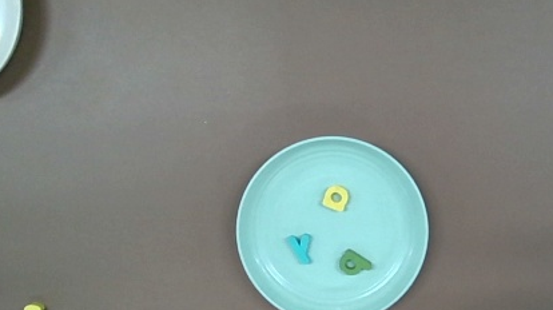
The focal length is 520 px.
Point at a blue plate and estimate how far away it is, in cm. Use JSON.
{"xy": [382, 223], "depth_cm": 55.3}
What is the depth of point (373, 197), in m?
0.548
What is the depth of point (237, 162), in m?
0.553
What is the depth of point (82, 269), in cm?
57.9
